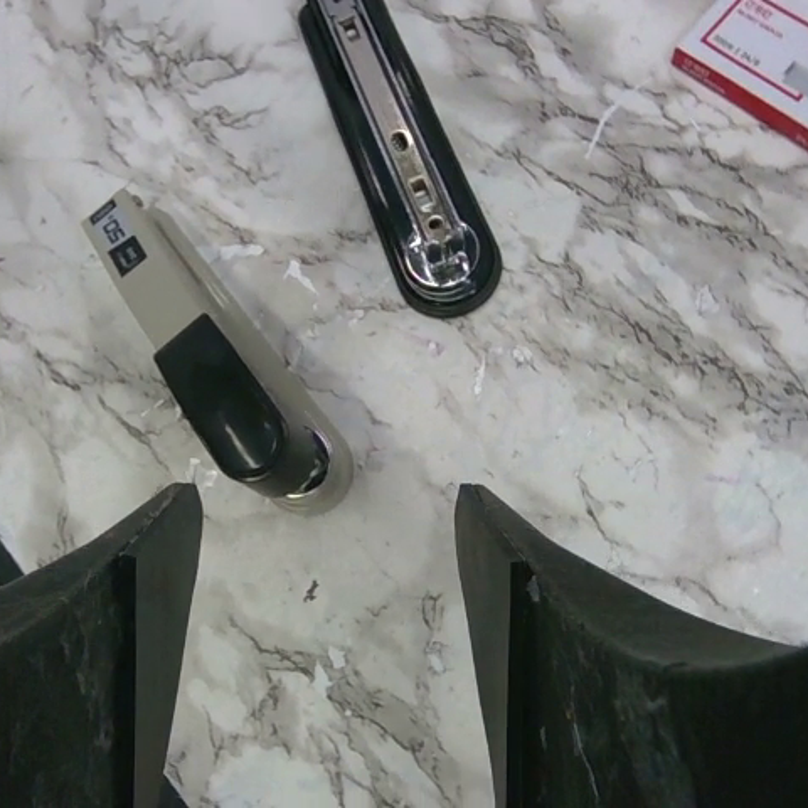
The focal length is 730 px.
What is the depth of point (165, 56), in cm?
34.1
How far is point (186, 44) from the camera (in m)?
0.339
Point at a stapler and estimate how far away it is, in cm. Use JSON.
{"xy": [275, 445], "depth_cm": 23.3}
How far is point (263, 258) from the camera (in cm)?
31.2
